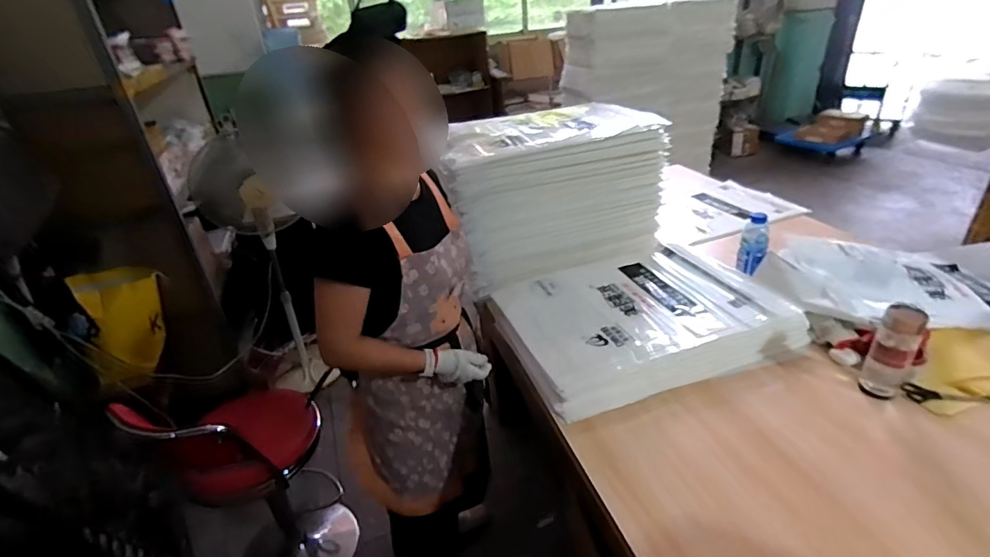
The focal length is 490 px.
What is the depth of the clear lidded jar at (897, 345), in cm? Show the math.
Endpoints: (912, 306), (875, 397)
Actual span ≈ 19.1 cm
Apparent span = √((912 - 875)² + (397 - 306)²) = 98 px
Depth = focal length × actual span / apparent span = 490 × 19.1 / 98 = 95.5 cm
